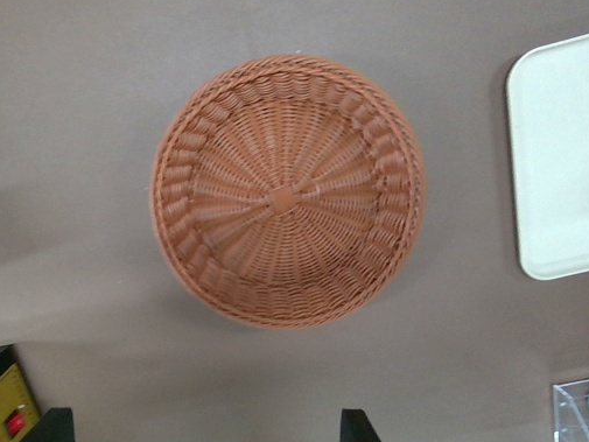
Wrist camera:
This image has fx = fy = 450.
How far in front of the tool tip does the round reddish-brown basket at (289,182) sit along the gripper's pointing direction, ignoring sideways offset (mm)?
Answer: The round reddish-brown basket at (289,182): 374 millimetres.
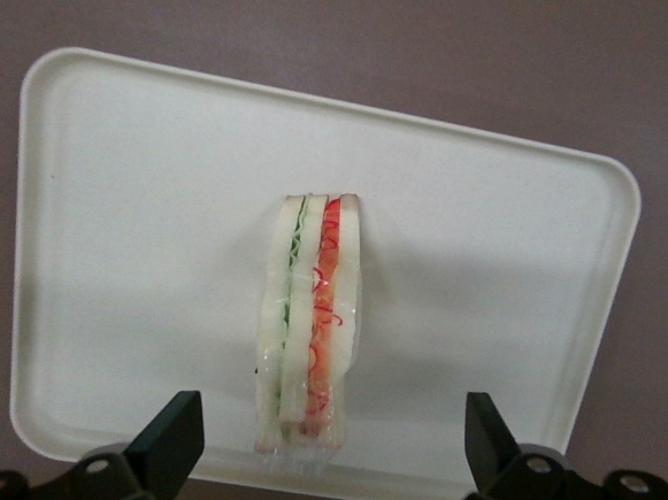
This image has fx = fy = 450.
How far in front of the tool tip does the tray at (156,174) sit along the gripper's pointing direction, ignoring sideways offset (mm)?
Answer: The tray at (156,174): 124 millimetres.
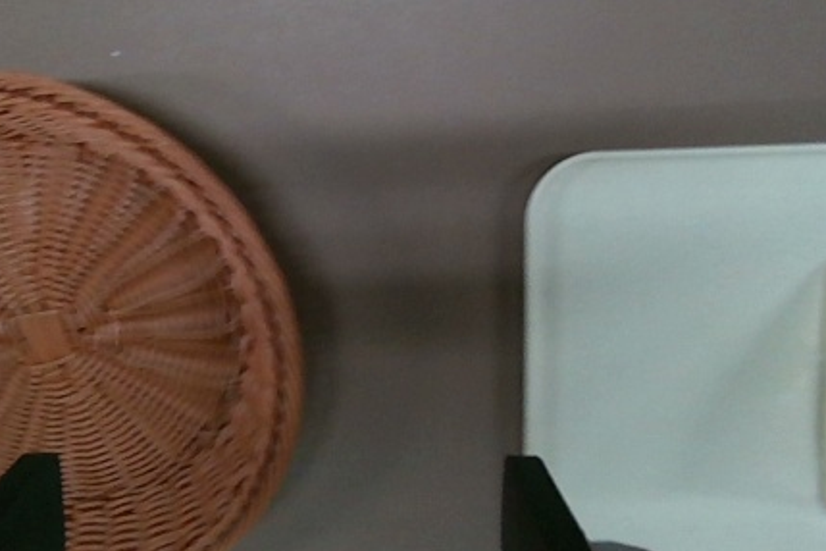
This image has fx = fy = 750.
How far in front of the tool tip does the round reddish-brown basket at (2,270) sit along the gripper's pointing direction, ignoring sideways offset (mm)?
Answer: The round reddish-brown basket at (2,270): 251 millimetres.
